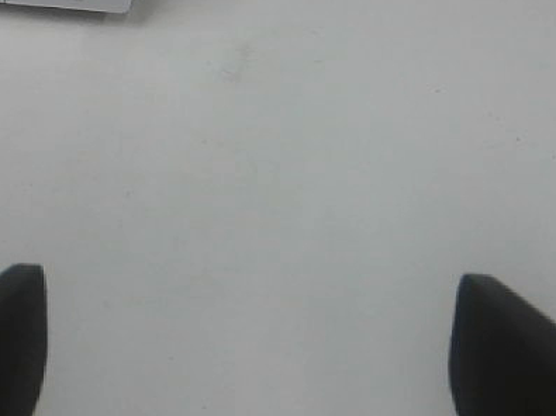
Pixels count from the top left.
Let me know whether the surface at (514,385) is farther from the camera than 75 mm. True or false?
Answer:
True.
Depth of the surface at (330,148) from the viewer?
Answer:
456 mm.
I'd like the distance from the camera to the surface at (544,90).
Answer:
499 mm.
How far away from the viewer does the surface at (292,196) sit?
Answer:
430 mm.
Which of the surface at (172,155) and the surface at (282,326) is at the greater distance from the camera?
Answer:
The surface at (172,155).
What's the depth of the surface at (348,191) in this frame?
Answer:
435 mm.
